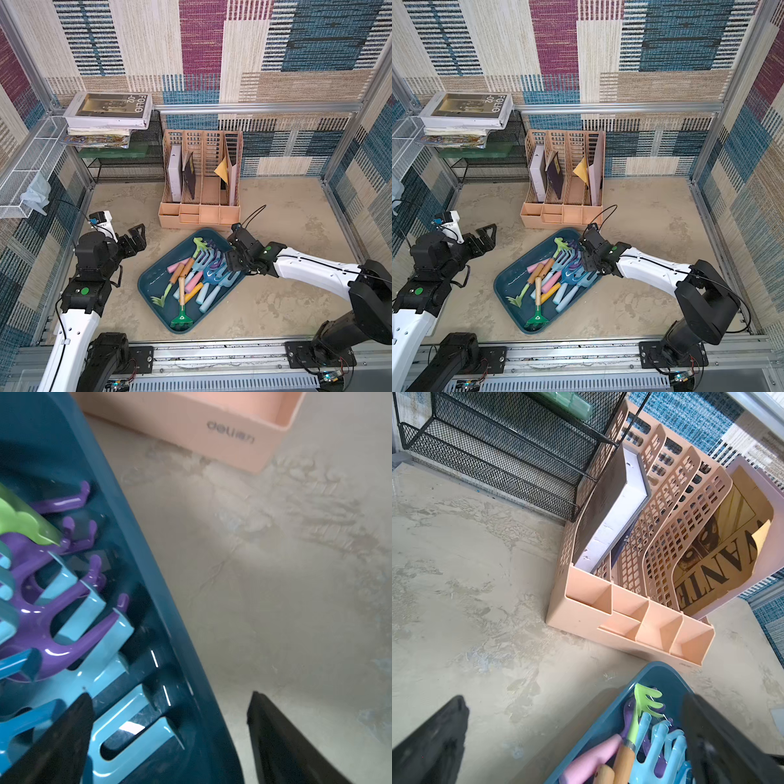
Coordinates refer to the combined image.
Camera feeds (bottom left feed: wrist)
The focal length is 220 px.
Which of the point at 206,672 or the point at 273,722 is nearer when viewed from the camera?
the point at 273,722

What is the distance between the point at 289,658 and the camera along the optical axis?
17.1cm

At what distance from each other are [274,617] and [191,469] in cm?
12.4

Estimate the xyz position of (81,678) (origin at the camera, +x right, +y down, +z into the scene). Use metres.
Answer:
(-0.078, 0.057, 0.142)

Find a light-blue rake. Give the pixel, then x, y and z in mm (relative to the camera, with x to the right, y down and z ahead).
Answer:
[113, 717], at (-53, 78, 137)

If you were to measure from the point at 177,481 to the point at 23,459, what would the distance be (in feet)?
0.34

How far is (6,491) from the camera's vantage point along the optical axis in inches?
4.66

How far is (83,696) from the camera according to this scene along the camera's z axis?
8.7cm

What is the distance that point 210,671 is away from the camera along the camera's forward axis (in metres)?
0.16

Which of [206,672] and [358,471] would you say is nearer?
[206,672]

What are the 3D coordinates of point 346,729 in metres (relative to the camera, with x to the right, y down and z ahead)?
(0.107, 0.095, 0.171)

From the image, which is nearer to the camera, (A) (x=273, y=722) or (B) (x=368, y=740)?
(A) (x=273, y=722)

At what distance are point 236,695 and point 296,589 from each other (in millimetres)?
86

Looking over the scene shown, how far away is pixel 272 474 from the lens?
7.12 inches

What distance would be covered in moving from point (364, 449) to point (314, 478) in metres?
0.05

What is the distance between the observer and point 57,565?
14.5cm

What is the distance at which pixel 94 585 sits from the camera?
14.7 cm

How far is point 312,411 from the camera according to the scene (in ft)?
0.61
